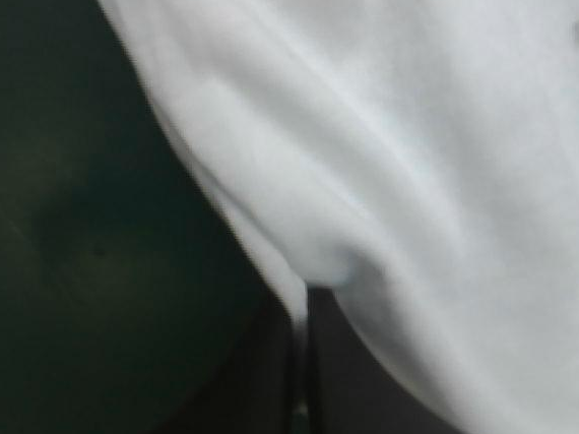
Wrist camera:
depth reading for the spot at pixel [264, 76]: 95 mm
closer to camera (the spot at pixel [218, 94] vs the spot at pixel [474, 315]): The spot at pixel [218, 94]
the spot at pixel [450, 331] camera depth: 120 mm
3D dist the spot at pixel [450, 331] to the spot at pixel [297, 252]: 43 mm
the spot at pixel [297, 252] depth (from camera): 107 mm
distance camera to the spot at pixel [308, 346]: 102 mm
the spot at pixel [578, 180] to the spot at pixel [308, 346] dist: 72 mm
